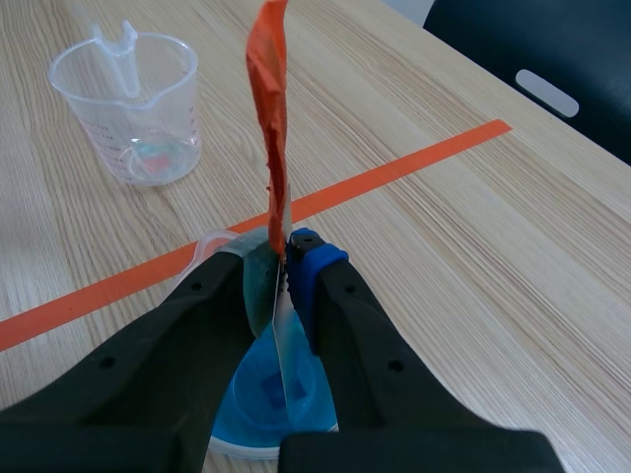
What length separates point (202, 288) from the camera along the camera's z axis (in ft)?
0.290

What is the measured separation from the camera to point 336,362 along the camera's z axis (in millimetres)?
87

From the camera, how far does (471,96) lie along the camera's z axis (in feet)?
1.421

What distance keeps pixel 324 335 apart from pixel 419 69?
440 mm

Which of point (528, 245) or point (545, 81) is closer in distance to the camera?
point (528, 245)

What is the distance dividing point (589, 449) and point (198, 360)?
252mm

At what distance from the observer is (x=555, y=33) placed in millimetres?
533

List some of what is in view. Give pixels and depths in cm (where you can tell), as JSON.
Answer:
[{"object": "plate", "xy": [261, 431]}, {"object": "tag", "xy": [269, 108], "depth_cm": 8.4}, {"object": "cup", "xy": [259, 399]}]

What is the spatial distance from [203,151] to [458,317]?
253mm

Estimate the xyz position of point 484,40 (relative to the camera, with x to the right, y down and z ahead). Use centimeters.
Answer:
(25.8, -30.7, 60.5)

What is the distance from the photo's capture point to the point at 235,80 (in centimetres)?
41.2

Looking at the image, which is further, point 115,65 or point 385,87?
point 385,87

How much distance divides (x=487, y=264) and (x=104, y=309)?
0.906ft

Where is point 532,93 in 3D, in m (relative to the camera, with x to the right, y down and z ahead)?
(0.312, -0.209, 0.564)

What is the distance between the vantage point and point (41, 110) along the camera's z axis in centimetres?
36.0

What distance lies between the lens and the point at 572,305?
0.924ft

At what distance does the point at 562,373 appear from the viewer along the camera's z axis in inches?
9.86

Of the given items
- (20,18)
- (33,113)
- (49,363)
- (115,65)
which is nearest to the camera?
(49,363)
